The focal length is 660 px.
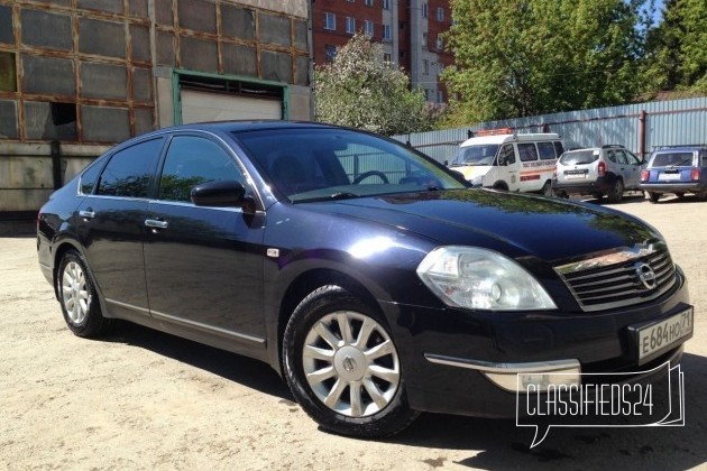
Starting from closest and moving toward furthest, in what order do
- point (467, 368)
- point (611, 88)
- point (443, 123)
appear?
point (467, 368)
point (611, 88)
point (443, 123)

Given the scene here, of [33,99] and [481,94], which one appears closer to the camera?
[33,99]

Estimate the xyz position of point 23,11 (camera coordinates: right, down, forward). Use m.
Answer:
(-7.96, -5.39, 15.90)

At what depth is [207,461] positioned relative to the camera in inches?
115

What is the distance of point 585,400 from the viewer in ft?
8.71

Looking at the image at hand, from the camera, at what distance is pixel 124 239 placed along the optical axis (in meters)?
4.34

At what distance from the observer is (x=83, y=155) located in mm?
17375

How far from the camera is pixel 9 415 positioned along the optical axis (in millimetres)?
3557

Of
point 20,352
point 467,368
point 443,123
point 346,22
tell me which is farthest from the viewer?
point 346,22

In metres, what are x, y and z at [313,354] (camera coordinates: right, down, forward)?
(-0.19, 0.57, 3.14)

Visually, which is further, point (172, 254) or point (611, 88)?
point (611, 88)

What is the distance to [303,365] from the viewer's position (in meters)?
3.18

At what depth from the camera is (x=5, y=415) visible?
11.7 ft

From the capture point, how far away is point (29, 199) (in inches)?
653

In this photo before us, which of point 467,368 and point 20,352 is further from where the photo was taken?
point 20,352

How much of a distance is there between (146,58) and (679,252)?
15027 millimetres

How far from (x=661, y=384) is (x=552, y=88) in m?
28.6

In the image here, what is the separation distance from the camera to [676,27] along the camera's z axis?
1697 inches

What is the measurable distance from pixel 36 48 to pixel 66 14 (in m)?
1.24

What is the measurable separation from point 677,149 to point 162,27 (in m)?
14.2

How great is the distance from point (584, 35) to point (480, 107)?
18.0 feet

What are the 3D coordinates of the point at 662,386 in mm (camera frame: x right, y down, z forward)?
(1667, 814, 3561)

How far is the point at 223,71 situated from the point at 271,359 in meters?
17.7
